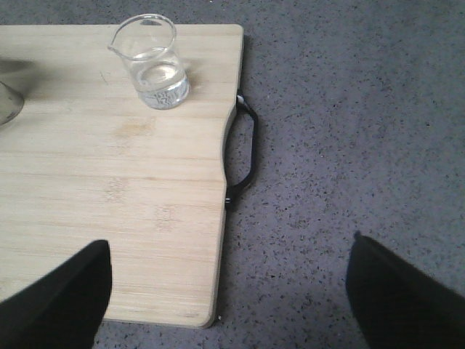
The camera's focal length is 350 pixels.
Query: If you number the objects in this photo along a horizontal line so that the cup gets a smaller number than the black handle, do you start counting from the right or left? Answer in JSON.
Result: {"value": "left"}
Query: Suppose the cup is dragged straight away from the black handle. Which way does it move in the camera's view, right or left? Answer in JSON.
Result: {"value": "left"}
